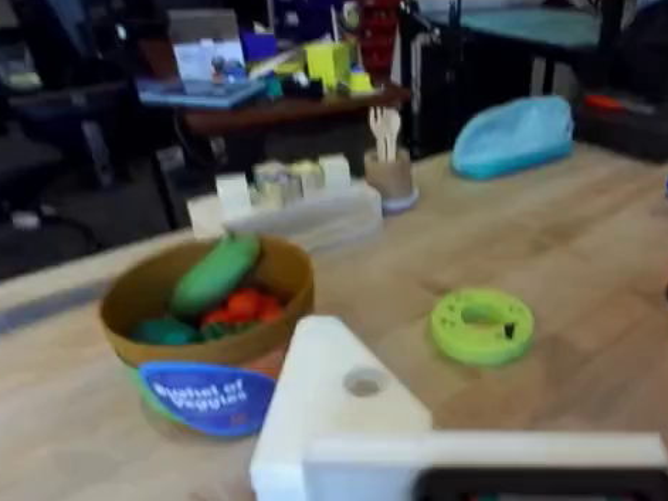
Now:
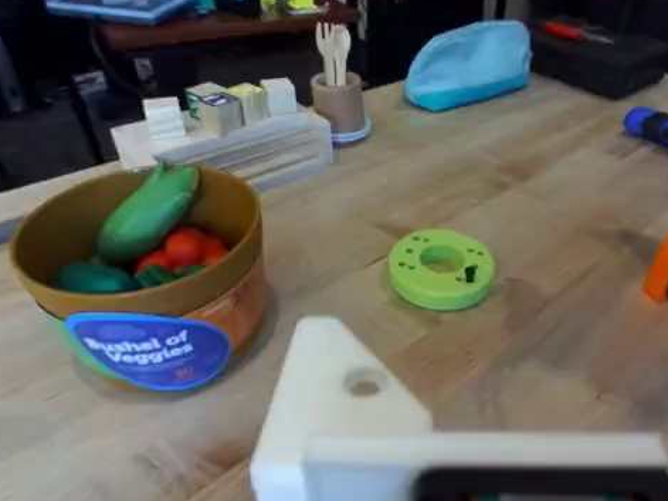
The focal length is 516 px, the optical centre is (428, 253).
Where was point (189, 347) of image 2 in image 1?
[243, 394]
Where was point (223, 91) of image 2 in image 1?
[285, 170]
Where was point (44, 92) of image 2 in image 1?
[131, 166]
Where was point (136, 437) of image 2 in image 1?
[193, 480]
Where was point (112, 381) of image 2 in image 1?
[174, 424]
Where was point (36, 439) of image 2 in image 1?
[106, 478]
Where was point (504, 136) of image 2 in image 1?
[546, 201]
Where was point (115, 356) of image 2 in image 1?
[178, 402]
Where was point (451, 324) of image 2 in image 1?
[491, 380]
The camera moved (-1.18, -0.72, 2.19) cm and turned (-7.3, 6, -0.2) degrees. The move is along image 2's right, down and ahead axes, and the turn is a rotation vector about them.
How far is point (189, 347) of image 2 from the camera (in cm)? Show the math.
Match in image 1: (243, 394)
Lens distortion: small
Without the rotation = (243, 394) rotated by (7.3, -6, 0.2) degrees = (185, 329)
Shift in y = 329 − 347 = -18 px
Pixels from centre = 329 − 253 = 76 px
Depth = (focal length × move down − pixels from centre × move ahead) ÷ shift = (516 × (-0.72) − 76 × 2.19) ÷ (-18) = (-371.52 − 166.44) ÷ (-18) = -537.96 ÷ (-18) = 29.9 cm
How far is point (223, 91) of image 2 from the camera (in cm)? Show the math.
Match in image 1: (285, 170)
Lens distortion: small
Without the rotation = (285, 170) rotated by (7.3, -6, 0.2) degrees = (220, 96)
Shift in y = 96 − 91 = 5 px, too small to triangulate
Depth by eye ≈ 53.0 cm
